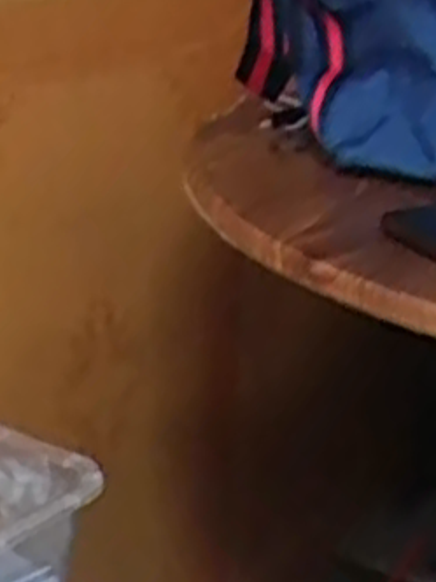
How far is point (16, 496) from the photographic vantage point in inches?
22.20

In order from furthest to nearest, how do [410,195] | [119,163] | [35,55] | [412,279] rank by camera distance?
[119,163] → [35,55] → [410,195] → [412,279]

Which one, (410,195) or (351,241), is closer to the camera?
(351,241)

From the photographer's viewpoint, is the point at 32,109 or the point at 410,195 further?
the point at 32,109

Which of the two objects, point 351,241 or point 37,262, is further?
point 37,262

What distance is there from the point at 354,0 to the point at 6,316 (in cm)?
35.8

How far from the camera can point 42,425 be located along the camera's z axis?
0.946m

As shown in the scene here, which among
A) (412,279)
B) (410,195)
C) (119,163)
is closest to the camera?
(412,279)

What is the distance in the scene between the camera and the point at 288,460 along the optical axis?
4.747ft

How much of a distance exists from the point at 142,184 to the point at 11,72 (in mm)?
193

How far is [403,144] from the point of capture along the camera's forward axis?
713 millimetres

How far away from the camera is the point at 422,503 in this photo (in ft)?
4.695

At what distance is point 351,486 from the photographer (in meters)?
1.443

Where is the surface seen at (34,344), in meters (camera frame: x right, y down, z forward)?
(-0.144, 0.043, 0.920)

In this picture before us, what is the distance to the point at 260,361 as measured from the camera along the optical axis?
53.95 inches

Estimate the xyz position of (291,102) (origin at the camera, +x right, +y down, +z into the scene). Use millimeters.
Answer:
(53, -134, 830)

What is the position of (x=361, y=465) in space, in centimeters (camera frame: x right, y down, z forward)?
(18.0, 21.9, 141.8)

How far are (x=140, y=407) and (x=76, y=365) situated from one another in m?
0.080

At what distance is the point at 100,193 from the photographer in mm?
958

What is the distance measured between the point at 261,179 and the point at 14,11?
0.211 meters

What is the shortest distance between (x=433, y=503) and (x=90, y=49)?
79.4cm

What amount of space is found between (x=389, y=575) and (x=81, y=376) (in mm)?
670

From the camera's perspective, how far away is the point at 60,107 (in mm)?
883
